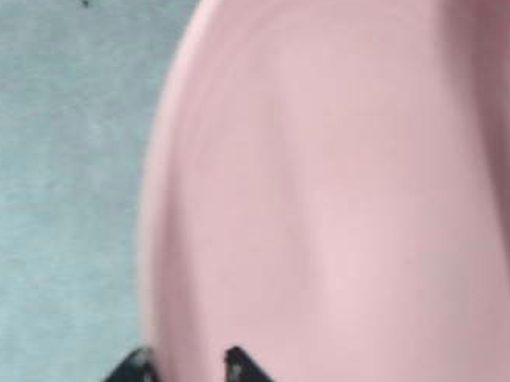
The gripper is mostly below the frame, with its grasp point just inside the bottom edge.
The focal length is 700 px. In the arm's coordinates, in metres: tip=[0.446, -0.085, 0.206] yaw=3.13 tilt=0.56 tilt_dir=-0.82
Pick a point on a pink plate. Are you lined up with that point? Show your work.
Pink plate: at (385, 211)
Where the gripper would land: (191, 372)
Error right in the picture ≈ 0.024 m
Error up in the picture ≈ 0.030 m
Picture right, in the arm's axes = (cos(yaw), sin(yaw)) = (cos(3.13), sin(3.13)) = (-1.000, 0.012)
Picture up, in the arm's axes = (-sin(yaw), cos(yaw)) = (-0.012, -1.000)
Move = error right × picture right + error up × picture up = 0.024 × (-1.000, 0.012) + 0.030 × (-0.012, -1.000) = (-0.024, -0.030) m
Target = tip + move = (0.446, -0.085) + (-0.024, -0.030) = (0.422, -0.115) m
Distance to move = √((-0.024)² + (-0.030)²) = 0.038 m
Lined up (within 0.02 m)? 0.038 ≥ 0.02, so no
